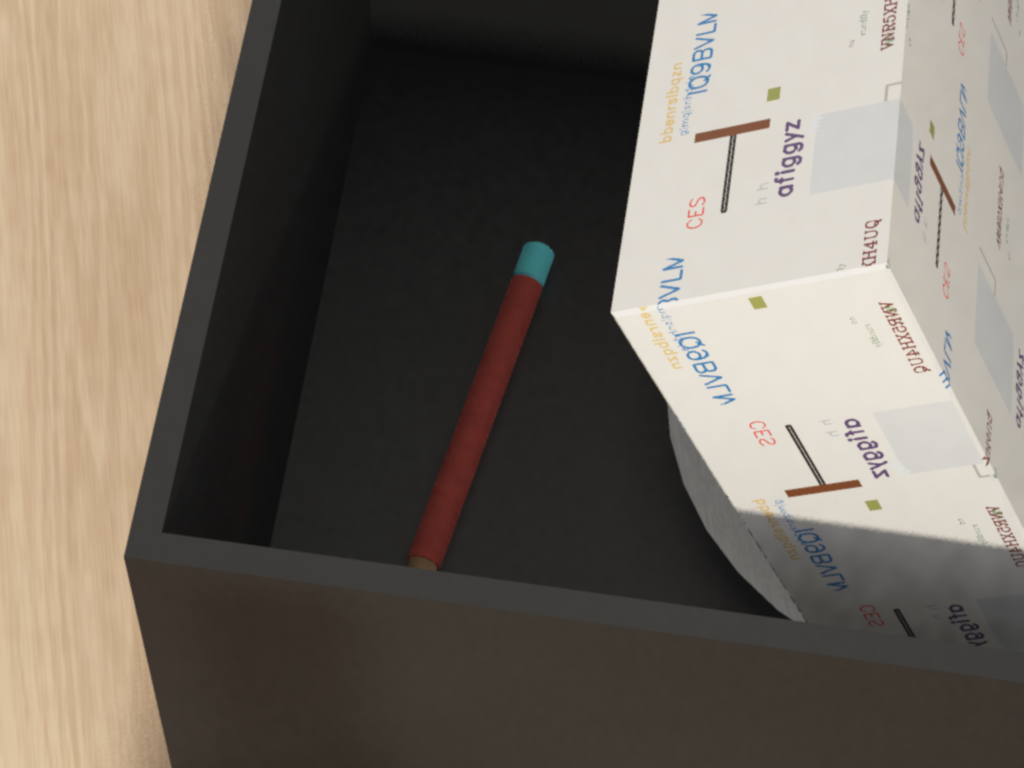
> camera distance: the pen at [480, 408] less than the spot at pixel [1005, 106]?
no
> does the spot at pixel [758, 660] sit closer to the lens than the spot at pixel [412, 505] does
yes
> What distance is there between the pen at [480, 408] and the spot at pixel [412, 505] in cm? A rough figure will do. Write numbers in words.
three centimetres
> Which sits further from the lens, the spot at pixel [386, 765] or the spot at pixel [926, 355]?
the spot at pixel [386, 765]
